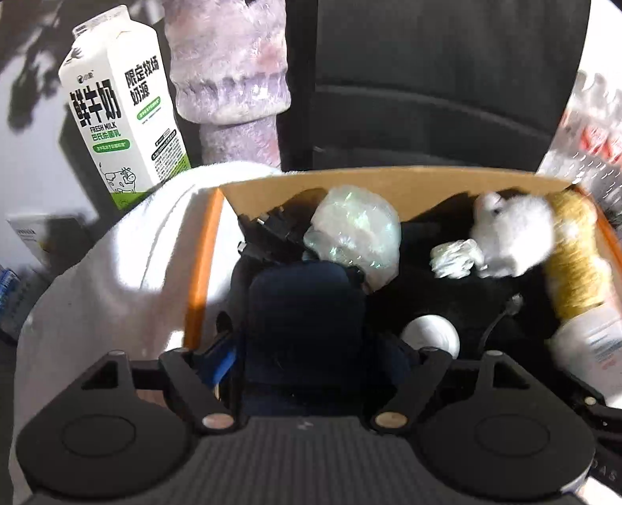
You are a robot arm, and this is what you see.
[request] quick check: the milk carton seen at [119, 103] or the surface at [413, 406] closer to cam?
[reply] surface at [413, 406]
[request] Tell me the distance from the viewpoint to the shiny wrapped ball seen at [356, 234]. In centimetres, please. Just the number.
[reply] 16.2
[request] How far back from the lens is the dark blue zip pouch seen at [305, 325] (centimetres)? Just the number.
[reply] 14.7
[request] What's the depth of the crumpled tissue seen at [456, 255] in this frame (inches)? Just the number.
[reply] 7.0
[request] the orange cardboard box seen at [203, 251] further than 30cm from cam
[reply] no
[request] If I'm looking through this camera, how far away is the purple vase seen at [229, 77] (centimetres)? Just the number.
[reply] 21.1
